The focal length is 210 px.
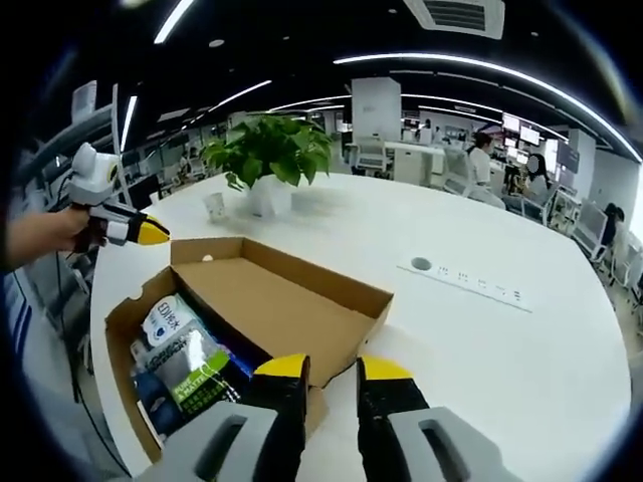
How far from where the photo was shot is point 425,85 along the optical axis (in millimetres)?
3764

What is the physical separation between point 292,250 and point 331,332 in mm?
257

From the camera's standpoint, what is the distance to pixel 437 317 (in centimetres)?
27.7

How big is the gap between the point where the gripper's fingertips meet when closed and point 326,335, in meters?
0.092

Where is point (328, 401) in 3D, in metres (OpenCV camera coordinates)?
(-0.005, 0.156, 0.192)

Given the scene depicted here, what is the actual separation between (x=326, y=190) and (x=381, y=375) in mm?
788

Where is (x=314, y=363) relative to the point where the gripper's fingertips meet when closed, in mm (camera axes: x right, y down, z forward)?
(-26, 34, 36)

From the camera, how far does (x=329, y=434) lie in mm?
159

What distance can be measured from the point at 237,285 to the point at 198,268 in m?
0.081

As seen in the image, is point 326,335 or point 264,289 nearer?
point 326,335

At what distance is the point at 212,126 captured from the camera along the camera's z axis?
185.93 inches

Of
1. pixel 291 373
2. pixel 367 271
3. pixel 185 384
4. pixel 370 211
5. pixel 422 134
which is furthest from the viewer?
pixel 422 134

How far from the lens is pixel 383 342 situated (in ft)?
0.830

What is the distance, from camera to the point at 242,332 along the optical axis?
17.1 cm

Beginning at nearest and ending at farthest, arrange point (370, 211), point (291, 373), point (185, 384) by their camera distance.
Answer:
1. point (291, 373)
2. point (185, 384)
3. point (370, 211)

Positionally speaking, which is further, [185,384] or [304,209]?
[304,209]

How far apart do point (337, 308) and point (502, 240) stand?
20.20 inches

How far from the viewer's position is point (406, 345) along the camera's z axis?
0.245 metres

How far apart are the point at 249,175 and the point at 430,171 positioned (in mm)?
3282

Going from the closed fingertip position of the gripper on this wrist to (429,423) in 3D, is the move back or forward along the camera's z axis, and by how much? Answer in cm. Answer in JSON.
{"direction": "back", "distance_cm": 7.9}

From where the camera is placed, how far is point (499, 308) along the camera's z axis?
27.1 centimetres

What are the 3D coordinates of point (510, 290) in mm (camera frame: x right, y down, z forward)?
(345, 64, 299)

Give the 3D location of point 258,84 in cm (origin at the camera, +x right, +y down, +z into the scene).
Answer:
(-179.2, -421.8, 365.4)

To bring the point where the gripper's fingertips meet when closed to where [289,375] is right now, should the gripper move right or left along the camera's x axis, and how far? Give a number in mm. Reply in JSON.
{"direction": "left", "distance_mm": 30}

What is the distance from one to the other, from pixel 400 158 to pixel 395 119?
2.601 meters

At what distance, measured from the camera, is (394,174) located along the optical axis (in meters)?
2.781

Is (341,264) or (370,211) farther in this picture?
(370,211)
